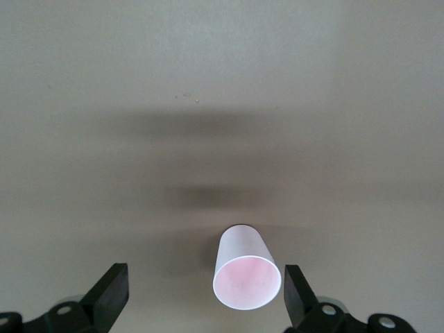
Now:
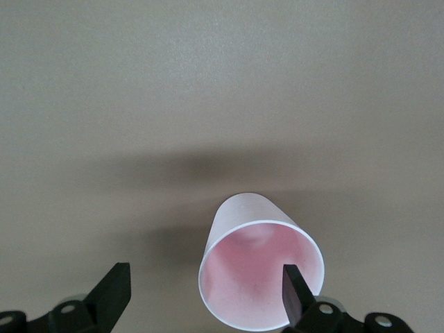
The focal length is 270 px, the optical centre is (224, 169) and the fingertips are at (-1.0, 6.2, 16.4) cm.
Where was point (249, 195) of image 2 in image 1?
[245, 229]
